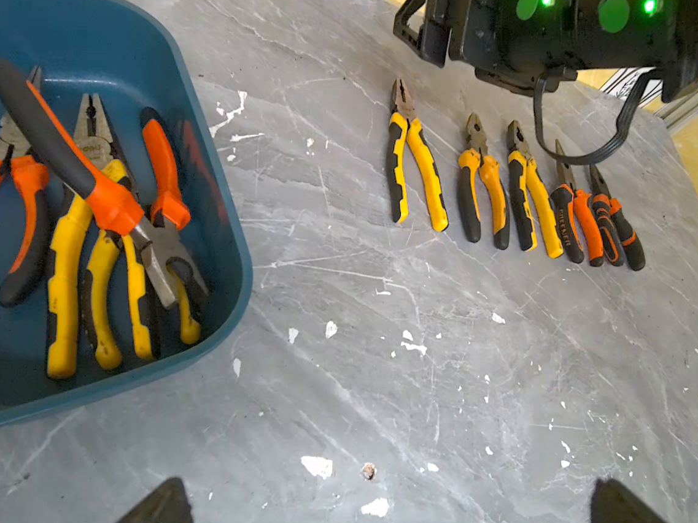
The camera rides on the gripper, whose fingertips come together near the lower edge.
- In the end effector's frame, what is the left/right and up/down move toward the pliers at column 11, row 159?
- Left by 9.1 inches, then up by 1.2 inches.
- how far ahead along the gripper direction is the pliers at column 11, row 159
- 7.6 inches.
